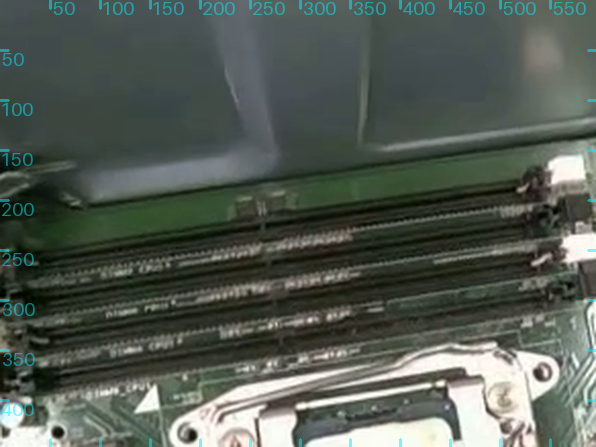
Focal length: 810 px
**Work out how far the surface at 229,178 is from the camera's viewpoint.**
8.8 inches

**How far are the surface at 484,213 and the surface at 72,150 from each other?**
4.1 inches

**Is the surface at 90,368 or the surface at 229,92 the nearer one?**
The surface at 229,92

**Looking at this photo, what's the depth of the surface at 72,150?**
7.8 inches

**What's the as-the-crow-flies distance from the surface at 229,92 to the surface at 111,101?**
0.9 inches

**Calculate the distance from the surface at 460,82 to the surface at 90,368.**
4.5 inches

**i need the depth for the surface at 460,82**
7.2 inches

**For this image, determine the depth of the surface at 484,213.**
8.6 inches

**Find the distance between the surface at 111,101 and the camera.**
6.9 inches

